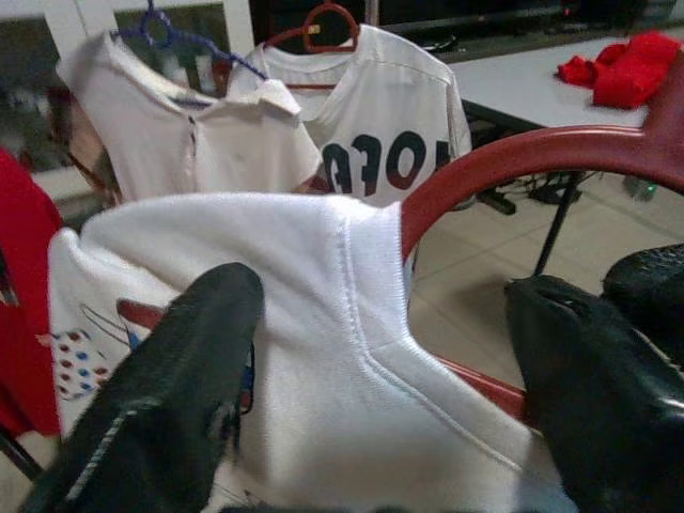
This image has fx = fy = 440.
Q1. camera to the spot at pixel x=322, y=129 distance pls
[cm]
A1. ~65.0 cm

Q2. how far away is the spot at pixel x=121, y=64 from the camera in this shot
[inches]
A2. ~20.7 in

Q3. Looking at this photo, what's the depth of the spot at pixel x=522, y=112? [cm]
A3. ~58.9 cm

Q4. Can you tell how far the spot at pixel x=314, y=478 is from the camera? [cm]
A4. ~10.9 cm

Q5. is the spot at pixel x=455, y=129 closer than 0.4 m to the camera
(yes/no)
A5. no

